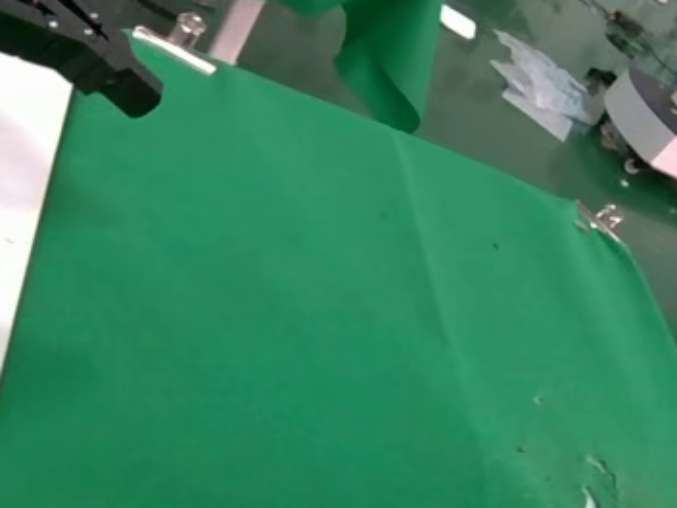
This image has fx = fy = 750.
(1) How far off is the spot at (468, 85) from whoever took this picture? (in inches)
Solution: 108.0 inches.
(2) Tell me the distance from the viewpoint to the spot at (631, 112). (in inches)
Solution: 109.9 inches.
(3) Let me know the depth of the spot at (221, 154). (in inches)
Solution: 23.0 inches.
